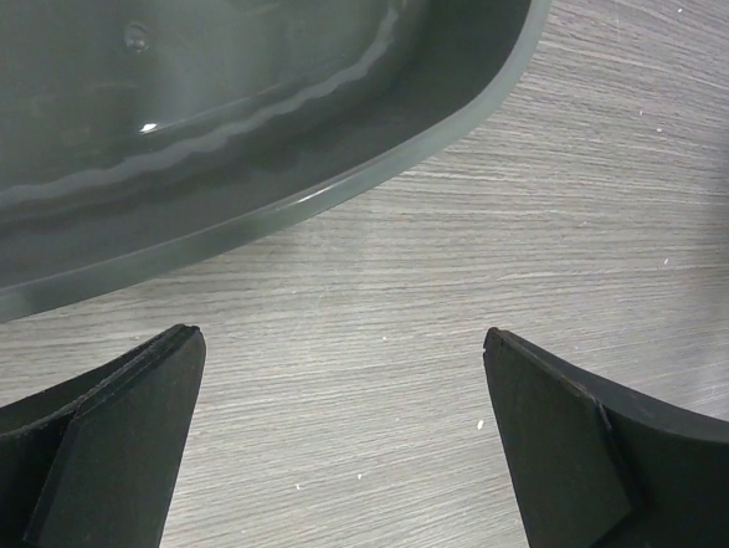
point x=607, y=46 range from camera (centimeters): 25.7
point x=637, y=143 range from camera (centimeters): 28.8
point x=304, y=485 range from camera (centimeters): 24.1
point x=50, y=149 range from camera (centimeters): 15.7
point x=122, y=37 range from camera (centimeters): 15.8
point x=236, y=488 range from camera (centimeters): 22.3
